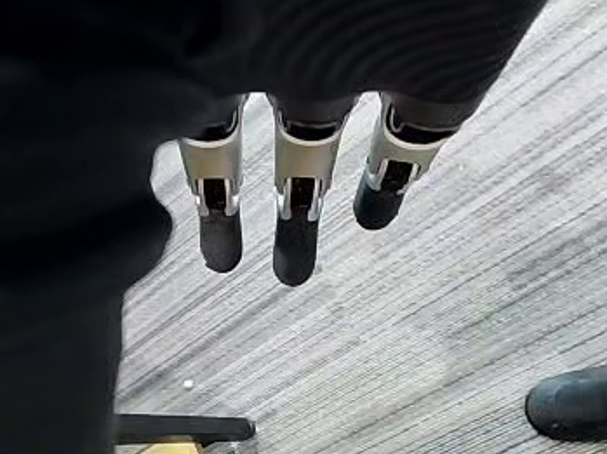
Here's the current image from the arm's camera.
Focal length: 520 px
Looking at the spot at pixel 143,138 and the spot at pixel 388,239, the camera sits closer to the spot at pixel 143,138.
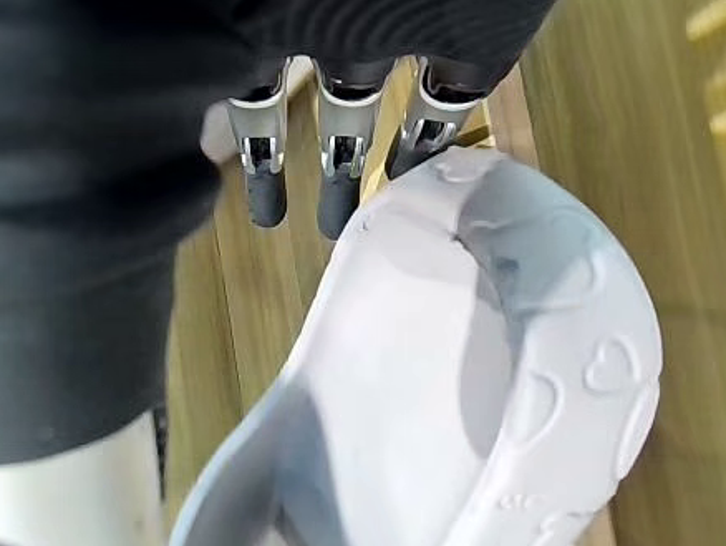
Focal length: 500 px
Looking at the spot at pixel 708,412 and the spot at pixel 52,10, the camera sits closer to the spot at pixel 52,10.
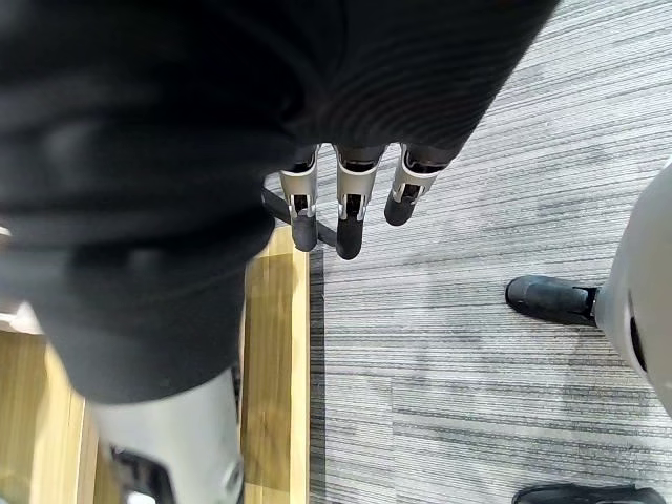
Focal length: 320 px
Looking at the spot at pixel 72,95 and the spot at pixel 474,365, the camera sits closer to the spot at pixel 72,95.
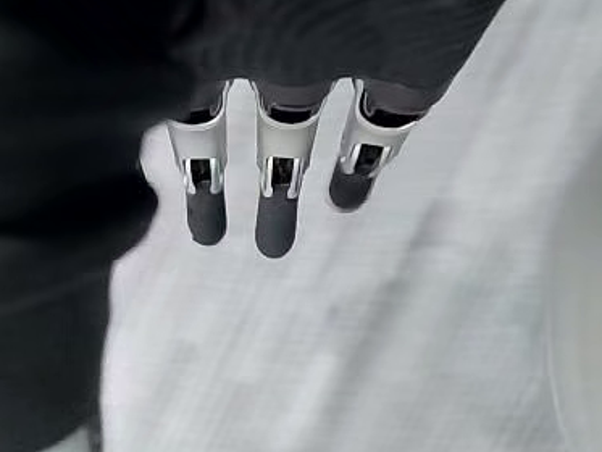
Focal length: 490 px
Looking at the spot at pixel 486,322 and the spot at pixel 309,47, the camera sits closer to the spot at pixel 309,47.
